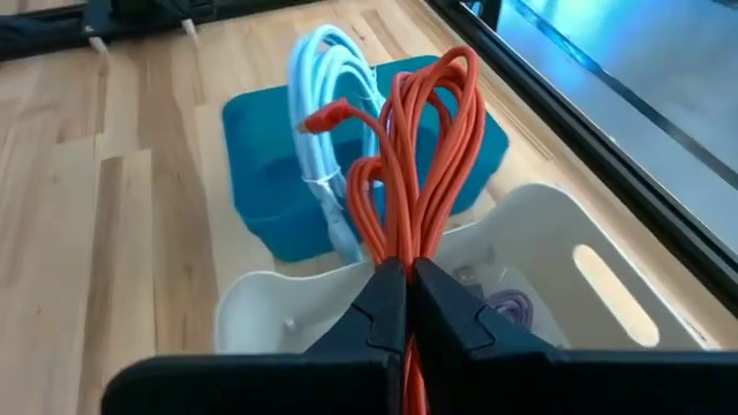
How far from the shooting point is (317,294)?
220 millimetres

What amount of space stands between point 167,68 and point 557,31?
7.684 ft

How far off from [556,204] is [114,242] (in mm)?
319

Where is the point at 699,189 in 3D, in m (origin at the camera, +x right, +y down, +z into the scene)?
(1.281, -0.075, 1.466)

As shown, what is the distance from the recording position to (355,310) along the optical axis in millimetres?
72

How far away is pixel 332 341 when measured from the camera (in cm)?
6.0

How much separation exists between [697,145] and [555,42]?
3.061 ft

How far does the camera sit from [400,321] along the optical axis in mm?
68

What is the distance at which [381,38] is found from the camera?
466mm

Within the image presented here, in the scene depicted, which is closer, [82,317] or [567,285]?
[567,285]

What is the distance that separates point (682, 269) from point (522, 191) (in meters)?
0.16

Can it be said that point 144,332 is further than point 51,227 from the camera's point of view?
No

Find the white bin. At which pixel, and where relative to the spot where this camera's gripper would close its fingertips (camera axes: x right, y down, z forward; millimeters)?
(579, 279), offset (105, 22, 102)

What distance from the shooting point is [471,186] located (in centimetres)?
27.6

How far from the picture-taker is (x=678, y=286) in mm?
261

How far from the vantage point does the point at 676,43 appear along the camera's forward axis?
6.786 feet

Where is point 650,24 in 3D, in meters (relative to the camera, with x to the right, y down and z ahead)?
(1.628, -1.090, 2.192)

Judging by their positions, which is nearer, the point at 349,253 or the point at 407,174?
the point at 407,174

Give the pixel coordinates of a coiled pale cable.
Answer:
(330, 97)
